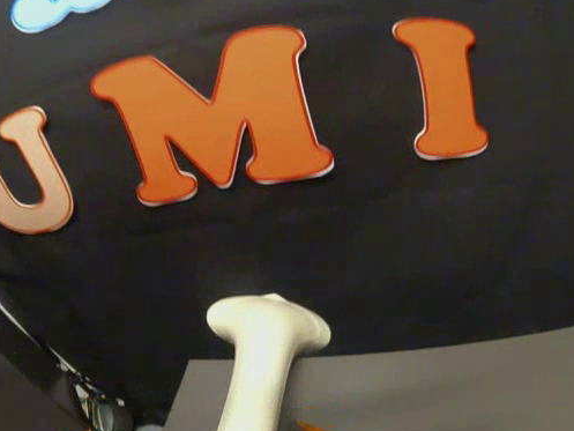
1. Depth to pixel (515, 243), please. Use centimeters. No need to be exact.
82 centimeters or so.
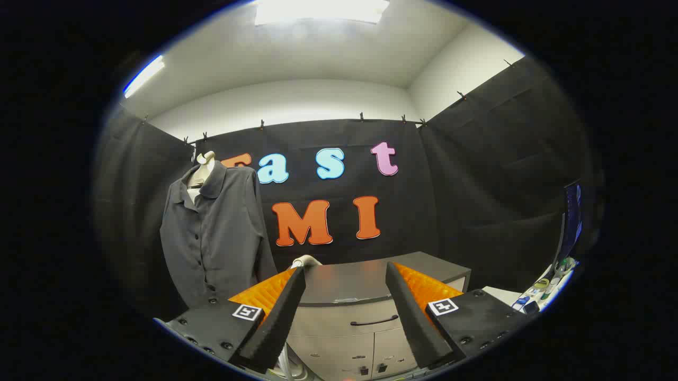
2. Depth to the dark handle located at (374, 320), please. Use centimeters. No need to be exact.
31 centimeters or so.
